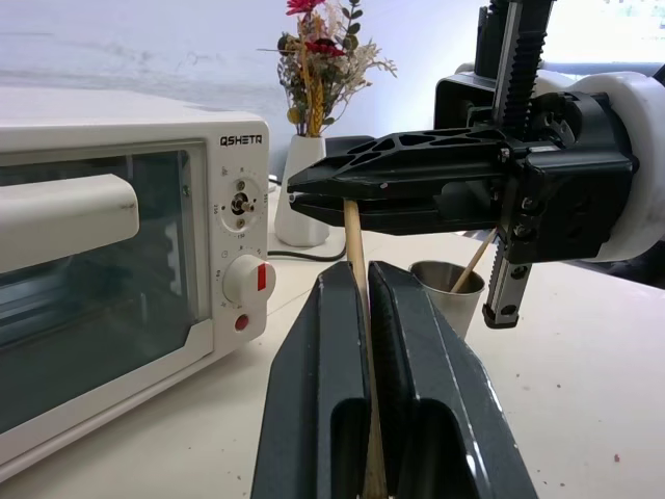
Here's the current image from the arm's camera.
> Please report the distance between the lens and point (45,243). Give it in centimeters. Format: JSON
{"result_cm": 14.5}
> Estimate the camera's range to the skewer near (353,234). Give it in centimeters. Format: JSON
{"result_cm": 11.7}
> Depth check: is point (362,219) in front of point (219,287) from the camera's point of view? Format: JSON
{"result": true}
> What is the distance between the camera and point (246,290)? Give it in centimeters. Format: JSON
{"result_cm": 28.4}
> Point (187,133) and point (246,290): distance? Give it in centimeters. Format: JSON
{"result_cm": 11.1}
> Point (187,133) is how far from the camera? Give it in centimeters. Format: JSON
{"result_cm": 22.5}
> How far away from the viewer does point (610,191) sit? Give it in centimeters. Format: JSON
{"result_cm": 11.8}
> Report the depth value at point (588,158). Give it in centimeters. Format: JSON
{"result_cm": 11.6}
